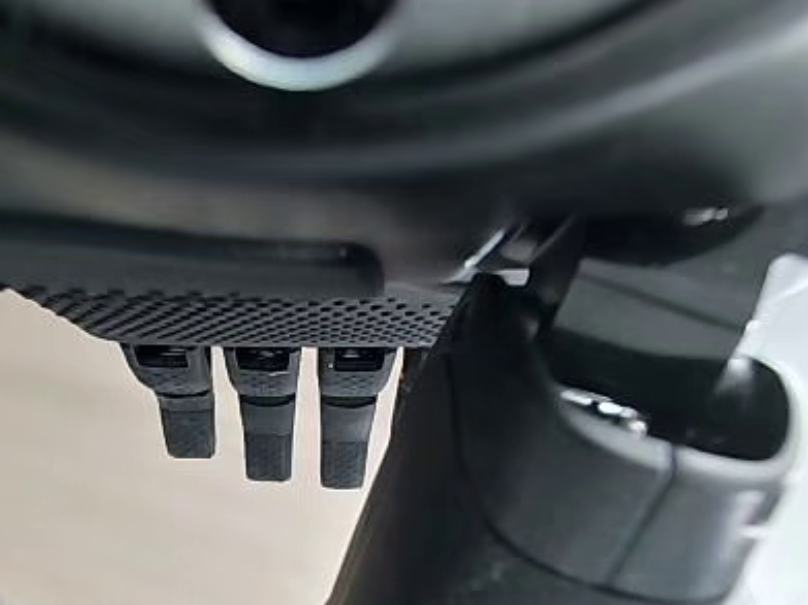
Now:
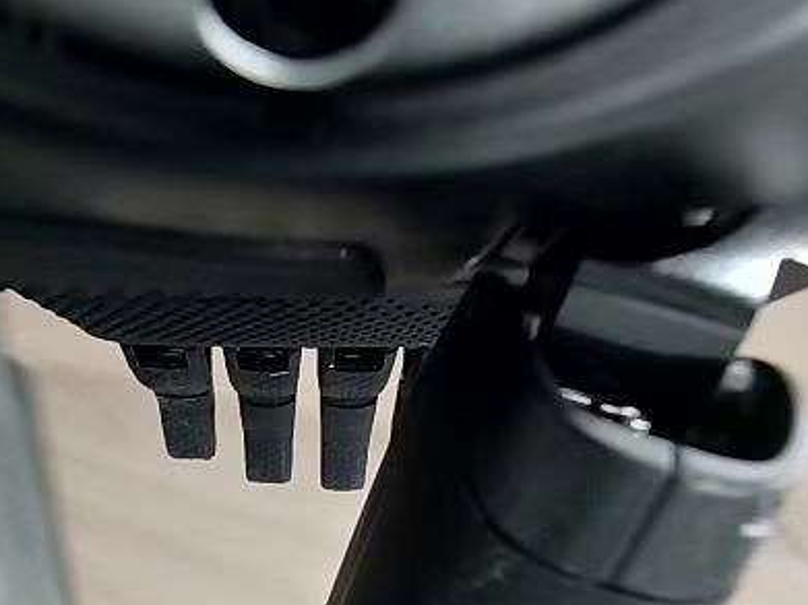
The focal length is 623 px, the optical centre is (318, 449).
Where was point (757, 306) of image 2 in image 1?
on the gripper
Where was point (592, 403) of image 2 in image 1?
on the gripper
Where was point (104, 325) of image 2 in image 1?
on the gripper
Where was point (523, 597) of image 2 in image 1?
on the gripper
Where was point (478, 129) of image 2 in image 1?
on the gripper
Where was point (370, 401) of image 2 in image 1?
on the gripper
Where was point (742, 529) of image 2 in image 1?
on the gripper
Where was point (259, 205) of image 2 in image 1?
on the gripper
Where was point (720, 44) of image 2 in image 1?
on the gripper
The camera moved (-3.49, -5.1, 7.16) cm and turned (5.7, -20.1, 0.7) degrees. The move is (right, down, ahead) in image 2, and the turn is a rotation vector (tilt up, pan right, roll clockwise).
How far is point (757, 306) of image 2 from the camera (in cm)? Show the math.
In image 1: it moves with the camera, so can't triangulate
Depth by eye ≈ 5.6 cm
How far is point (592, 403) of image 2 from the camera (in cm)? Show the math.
In image 1: it moves with the camera, so can't triangulate
Depth by eye ≈ 6.4 cm
